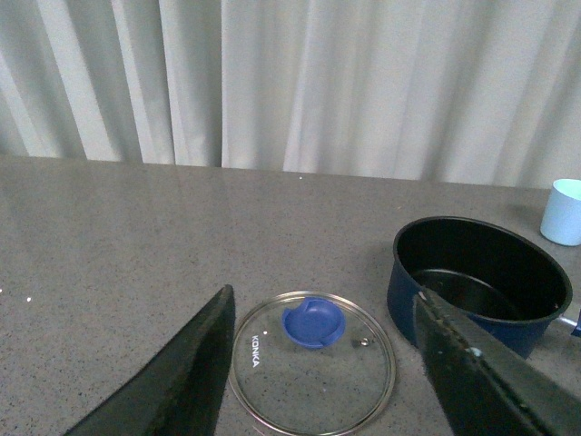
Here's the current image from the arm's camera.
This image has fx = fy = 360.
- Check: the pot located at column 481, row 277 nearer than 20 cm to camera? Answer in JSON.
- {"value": false}
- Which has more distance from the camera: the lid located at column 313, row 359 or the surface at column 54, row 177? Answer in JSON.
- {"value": "surface at column 54, row 177"}
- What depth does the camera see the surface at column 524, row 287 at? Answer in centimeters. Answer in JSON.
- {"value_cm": 40.0}
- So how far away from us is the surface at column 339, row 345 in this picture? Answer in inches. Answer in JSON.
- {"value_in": 14.8}
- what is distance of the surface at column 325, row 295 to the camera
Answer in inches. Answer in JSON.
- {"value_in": 17.0}
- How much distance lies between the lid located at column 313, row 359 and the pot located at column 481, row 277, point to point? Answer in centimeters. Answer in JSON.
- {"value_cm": 24.6}
